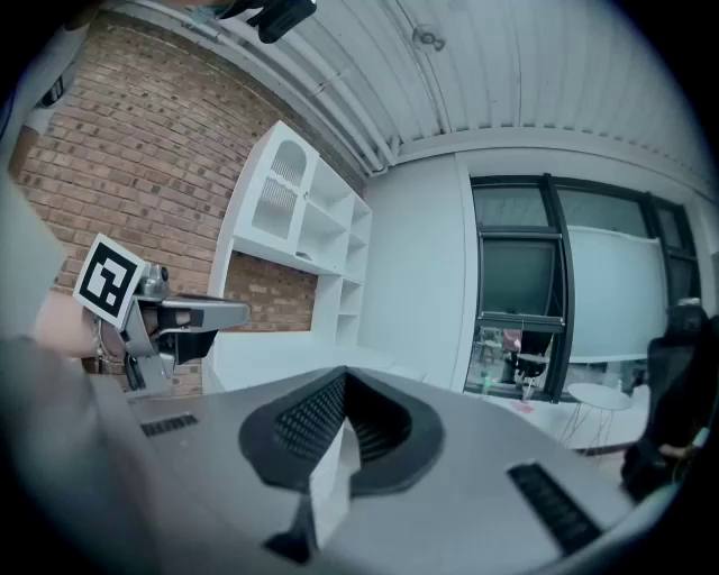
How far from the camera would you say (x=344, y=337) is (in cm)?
133.6

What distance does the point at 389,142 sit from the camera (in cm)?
152.3

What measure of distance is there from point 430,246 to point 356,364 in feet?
3.695

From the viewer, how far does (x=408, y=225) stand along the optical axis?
1527 mm

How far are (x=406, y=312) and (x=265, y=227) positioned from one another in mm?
1215

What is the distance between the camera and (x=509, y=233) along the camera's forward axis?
1211mm

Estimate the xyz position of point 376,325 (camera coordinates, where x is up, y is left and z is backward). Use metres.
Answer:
(-0.369, -0.202, -1.543)

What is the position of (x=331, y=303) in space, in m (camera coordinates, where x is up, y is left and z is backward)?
(-0.123, 0.155, -1.120)

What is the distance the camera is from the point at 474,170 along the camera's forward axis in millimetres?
1372

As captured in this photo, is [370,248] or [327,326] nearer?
[327,326]

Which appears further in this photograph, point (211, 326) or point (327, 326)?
point (327, 326)

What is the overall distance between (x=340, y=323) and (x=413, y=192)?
4.759ft

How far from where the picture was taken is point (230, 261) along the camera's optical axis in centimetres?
77.3

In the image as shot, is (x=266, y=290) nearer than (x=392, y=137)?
Yes

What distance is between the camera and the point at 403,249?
1516mm

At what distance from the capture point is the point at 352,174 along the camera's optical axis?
5.366ft

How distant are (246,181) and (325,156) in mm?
1005

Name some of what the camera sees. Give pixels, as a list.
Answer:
- brick wall [123, 169]
